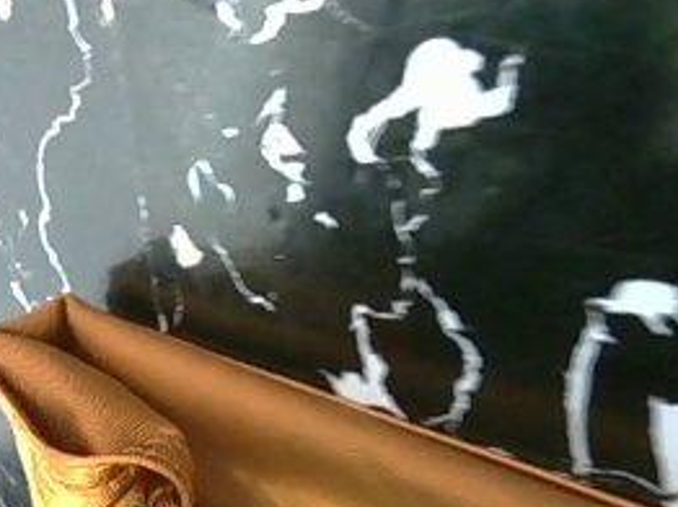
Quick one: pixel column 392, row 182 or pixel column 148, row 208, which is farther out from the camera?
=> pixel column 148, row 208
Quick one: pixel column 301, row 441 or pixel column 661, row 187, which is farther out from the camera?
=> pixel column 301, row 441
what is distance of pixel column 430, row 301 to the camera
Use centimetres.
=> 12.3 cm
